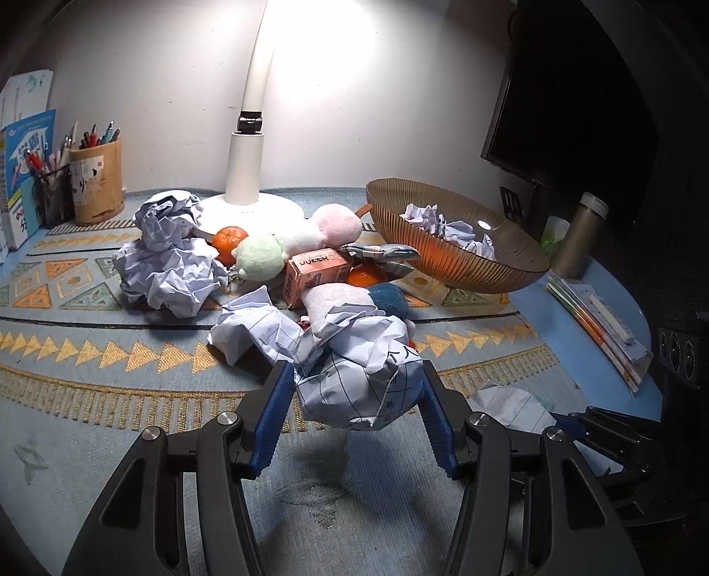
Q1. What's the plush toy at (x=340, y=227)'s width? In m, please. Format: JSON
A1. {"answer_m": 0.03}

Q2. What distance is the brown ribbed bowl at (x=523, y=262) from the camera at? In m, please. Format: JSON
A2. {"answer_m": 0.34}

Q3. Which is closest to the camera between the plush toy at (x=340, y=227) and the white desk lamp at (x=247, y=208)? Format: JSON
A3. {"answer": "plush toy"}

